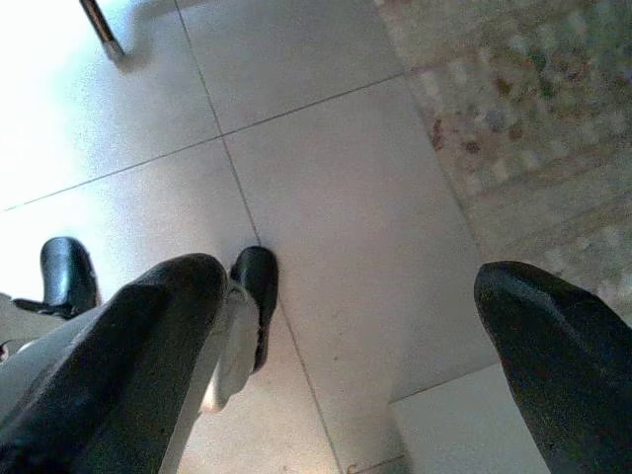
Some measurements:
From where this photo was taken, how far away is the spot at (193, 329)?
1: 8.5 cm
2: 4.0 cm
1: 8.5 cm
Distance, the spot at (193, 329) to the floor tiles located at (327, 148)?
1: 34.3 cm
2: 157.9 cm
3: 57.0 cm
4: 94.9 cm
3: 57.0 cm
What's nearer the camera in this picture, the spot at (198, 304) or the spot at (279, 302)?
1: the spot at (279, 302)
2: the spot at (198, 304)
2: the spot at (198, 304)
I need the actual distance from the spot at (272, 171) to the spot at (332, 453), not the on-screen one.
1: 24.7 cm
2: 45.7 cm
2: 45.7 cm
